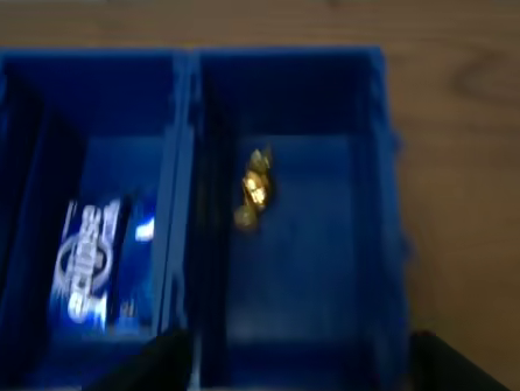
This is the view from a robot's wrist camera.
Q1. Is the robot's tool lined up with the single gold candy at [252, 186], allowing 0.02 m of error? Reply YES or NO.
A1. NO

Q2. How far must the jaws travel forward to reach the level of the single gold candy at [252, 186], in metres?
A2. 0.149 m

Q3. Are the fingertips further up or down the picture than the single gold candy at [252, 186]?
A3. down

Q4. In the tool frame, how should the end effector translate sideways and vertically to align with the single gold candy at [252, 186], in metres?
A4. left 0.035 m, then down 0.026 m

